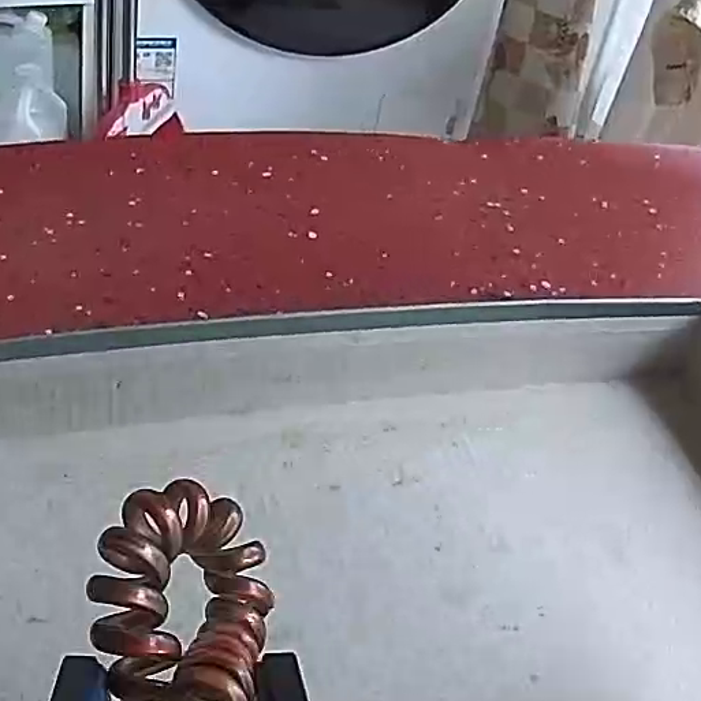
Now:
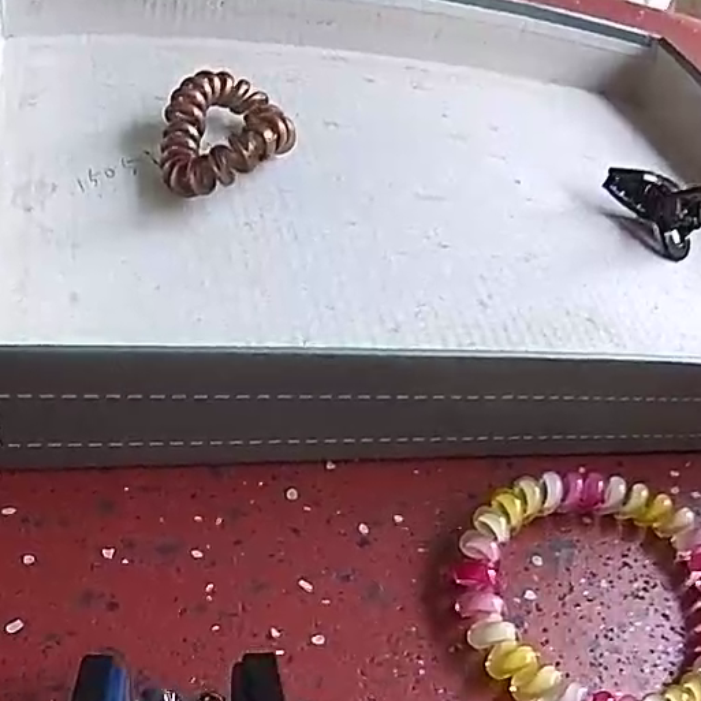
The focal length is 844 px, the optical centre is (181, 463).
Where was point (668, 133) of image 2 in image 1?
out of view
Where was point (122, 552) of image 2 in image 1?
out of view
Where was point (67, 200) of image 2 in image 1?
out of view
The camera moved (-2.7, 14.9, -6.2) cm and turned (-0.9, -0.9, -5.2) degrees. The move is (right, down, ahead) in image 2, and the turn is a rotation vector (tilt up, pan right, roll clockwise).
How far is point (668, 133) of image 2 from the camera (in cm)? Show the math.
In image 1: out of view, so can't triangulate
Estimated depth ≈ 30.4 cm
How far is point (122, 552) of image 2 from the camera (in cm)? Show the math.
In image 1: out of view, so can't triangulate
Estimated depth ≈ 16.1 cm
